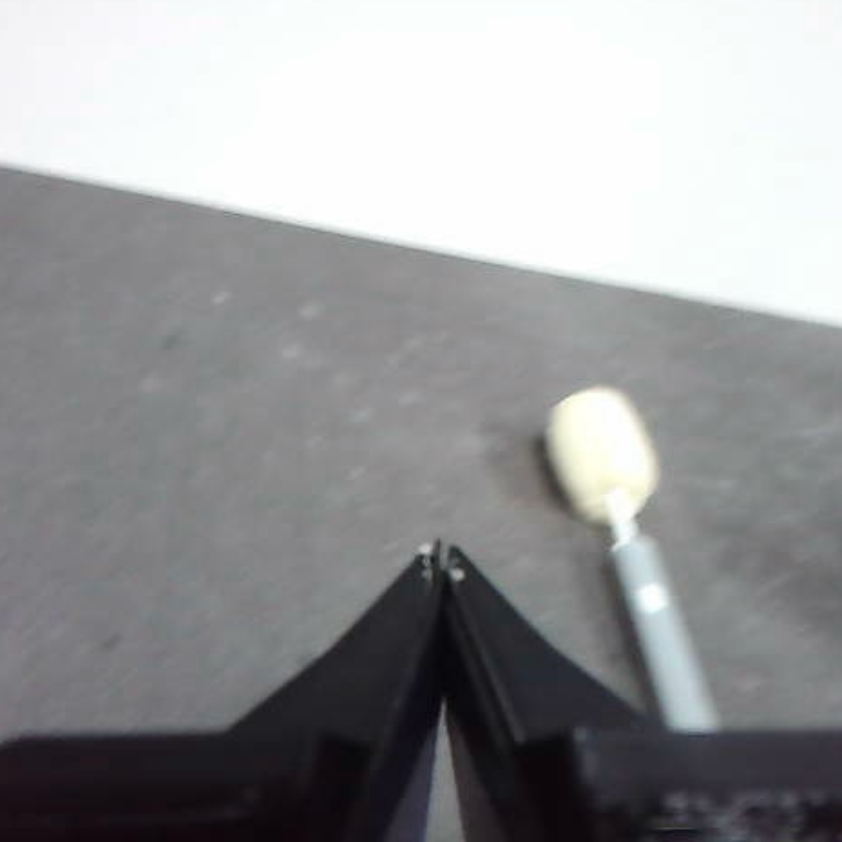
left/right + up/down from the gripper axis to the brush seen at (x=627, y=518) 3.8 in right, then 5.2 in down
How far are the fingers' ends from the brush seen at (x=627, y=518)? approx. 12.3 in
